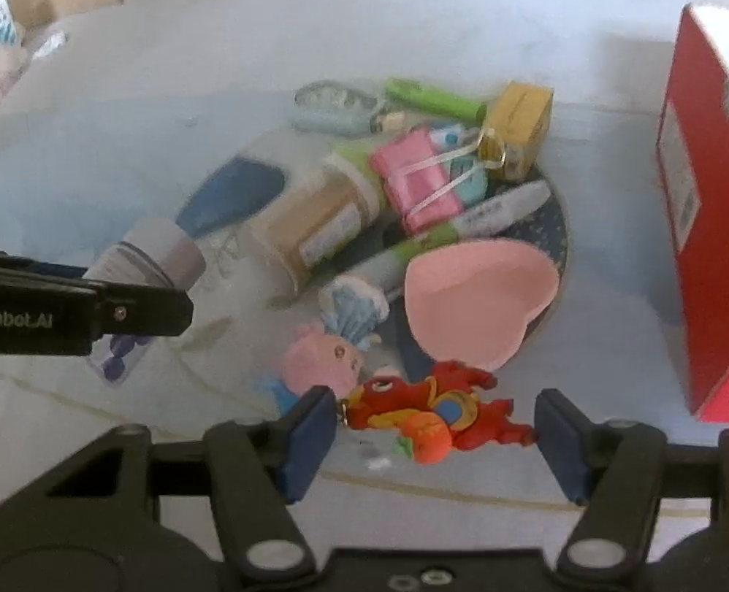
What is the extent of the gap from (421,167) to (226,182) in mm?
154

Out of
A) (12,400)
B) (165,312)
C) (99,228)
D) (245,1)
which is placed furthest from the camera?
(245,1)

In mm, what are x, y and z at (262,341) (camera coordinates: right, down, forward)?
(-52, 23, 275)

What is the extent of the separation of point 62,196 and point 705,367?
459mm

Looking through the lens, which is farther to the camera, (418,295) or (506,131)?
(506,131)

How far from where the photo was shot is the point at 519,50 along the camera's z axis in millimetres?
428

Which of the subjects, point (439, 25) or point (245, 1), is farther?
point (245, 1)

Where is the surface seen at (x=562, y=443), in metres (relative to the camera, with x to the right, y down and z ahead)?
(0.041, 0.032, 0.106)

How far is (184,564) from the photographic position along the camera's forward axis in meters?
0.06

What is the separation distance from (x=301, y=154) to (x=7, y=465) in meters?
0.28

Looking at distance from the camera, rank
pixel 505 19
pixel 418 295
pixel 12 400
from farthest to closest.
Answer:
pixel 505 19, pixel 12 400, pixel 418 295

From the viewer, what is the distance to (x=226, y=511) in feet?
0.23

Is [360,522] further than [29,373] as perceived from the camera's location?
No

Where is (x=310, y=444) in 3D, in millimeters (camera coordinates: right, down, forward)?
(-12, 31, 109)

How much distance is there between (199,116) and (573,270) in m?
0.33

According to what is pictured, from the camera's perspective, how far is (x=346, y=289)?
0.804 ft

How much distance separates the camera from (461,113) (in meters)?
0.36

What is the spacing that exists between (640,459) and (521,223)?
0.768 feet

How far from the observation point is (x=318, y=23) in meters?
0.52

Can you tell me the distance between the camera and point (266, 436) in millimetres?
101

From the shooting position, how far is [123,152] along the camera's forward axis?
0.42 metres

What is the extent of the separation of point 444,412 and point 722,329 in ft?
0.42

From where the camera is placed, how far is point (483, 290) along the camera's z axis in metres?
0.25
